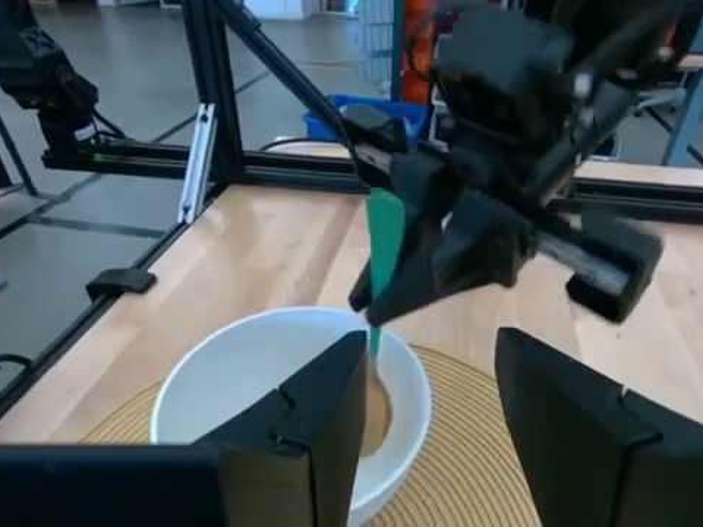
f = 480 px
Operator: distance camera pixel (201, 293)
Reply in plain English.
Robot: Measured from the camera, pixel (201, 293) is 45.9 centimeters away.
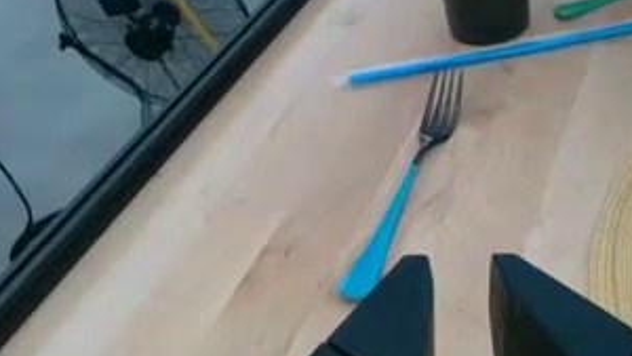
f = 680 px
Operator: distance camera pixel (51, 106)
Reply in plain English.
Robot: Measured from the camera, pixel (51, 106) is 238.0 centimeters away.
